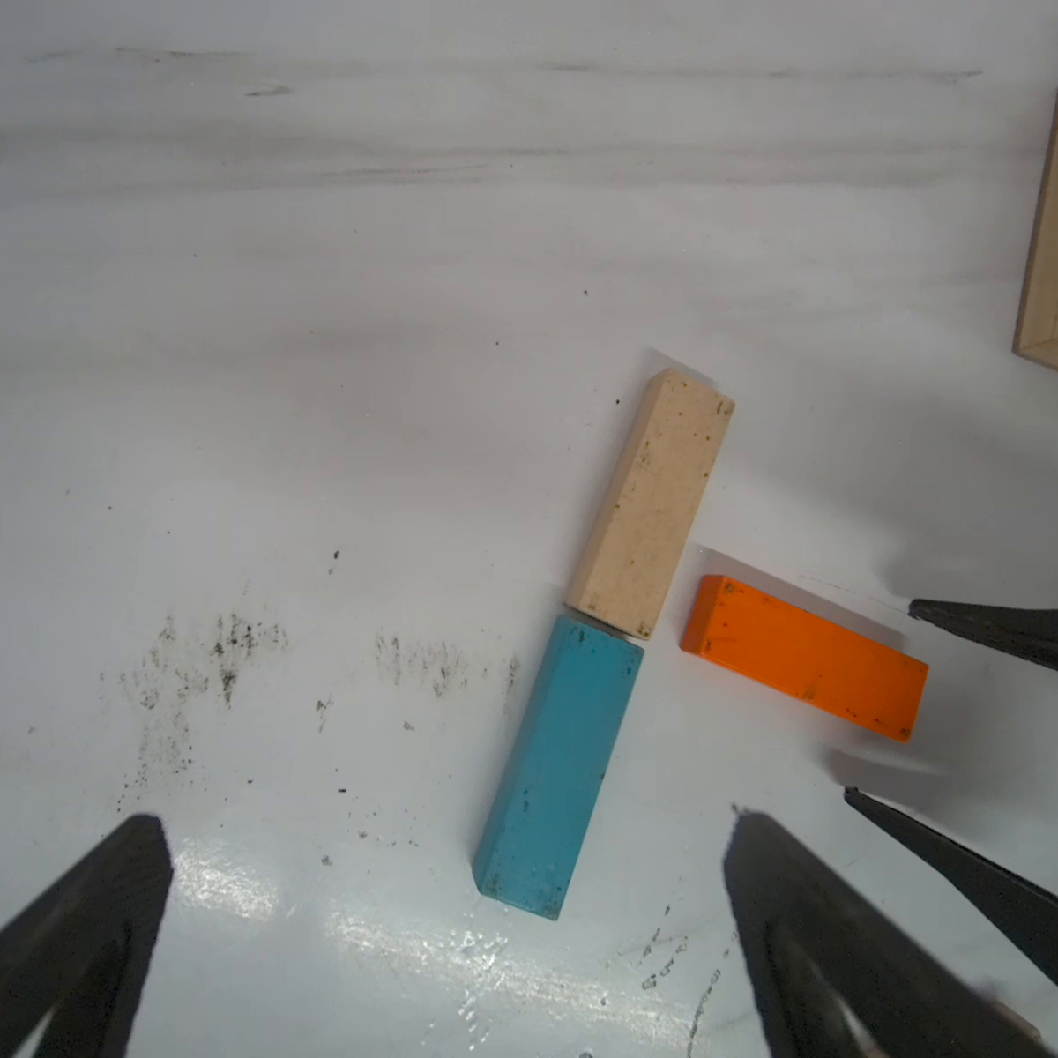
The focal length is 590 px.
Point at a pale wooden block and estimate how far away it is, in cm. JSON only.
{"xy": [620, 585], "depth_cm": 20.6}
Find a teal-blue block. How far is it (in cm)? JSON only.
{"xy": [584, 681], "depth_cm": 20.2}
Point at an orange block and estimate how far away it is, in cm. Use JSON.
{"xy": [761, 637], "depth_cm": 21.2}
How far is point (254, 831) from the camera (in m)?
0.199
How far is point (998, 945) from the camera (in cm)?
23.3
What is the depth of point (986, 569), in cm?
24.2
